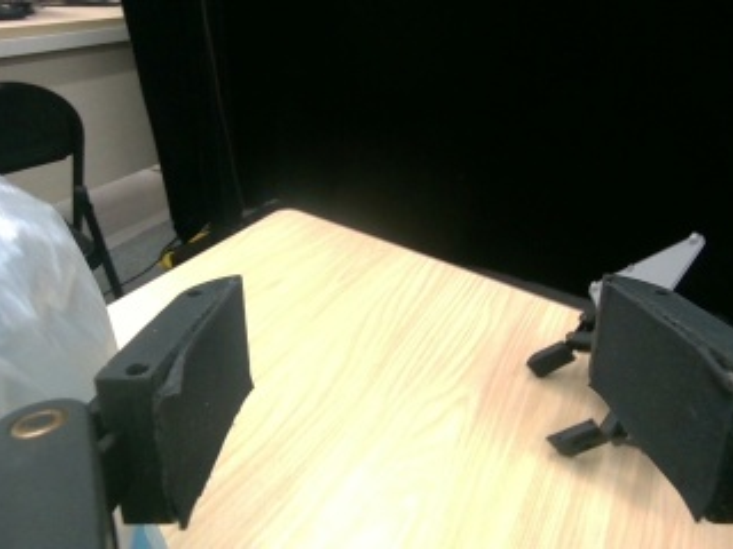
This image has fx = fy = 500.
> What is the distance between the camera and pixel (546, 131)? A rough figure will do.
120 centimeters
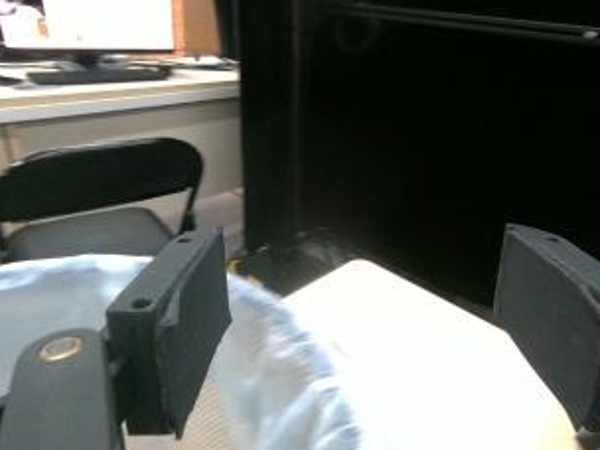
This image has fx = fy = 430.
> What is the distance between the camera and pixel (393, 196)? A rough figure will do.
157 centimeters
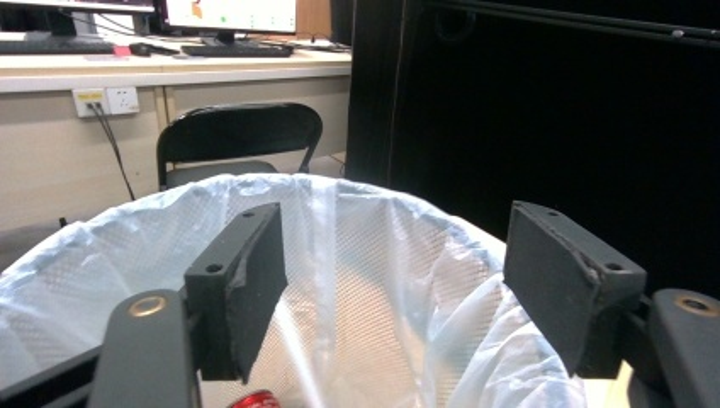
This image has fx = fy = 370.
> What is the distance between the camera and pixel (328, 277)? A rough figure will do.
28 centimeters
